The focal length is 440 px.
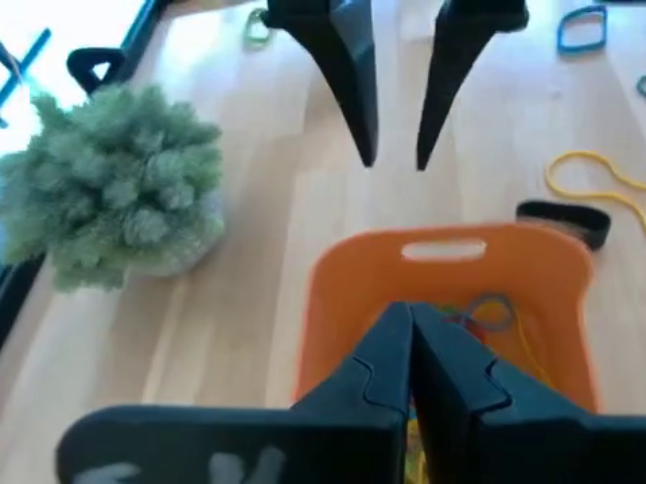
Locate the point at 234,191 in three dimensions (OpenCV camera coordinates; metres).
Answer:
(-0.079, -0.046, 0.404)

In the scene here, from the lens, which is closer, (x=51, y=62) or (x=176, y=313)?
(x=176, y=313)

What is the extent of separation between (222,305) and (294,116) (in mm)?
207

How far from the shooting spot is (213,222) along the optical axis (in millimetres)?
306

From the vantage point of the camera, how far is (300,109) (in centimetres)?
44.2

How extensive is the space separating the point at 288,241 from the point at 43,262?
0.241 meters

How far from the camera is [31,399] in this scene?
341 mm

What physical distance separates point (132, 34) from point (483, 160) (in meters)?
0.502

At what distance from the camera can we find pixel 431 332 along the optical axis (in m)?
0.085

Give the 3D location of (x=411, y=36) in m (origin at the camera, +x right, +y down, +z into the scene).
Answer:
(0.094, -0.219, 0.459)

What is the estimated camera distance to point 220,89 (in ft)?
1.645

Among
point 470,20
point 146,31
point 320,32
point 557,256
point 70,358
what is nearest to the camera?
point 470,20

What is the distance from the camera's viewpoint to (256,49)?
1.731 ft

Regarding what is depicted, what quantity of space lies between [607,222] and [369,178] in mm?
181

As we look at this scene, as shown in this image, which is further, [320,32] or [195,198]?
[195,198]

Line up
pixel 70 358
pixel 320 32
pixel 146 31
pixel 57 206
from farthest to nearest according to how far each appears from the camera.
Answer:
pixel 146 31
pixel 70 358
pixel 57 206
pixel 320 32

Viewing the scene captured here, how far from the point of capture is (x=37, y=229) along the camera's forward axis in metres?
0.270

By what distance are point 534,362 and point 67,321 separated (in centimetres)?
35.9

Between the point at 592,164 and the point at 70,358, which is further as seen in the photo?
the point at 70,358

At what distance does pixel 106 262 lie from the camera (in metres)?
0.292

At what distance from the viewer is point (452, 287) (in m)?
0.260

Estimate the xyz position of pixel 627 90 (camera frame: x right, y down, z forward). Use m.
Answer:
(0.253, -0.126, 0.342)

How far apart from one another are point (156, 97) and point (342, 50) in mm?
170
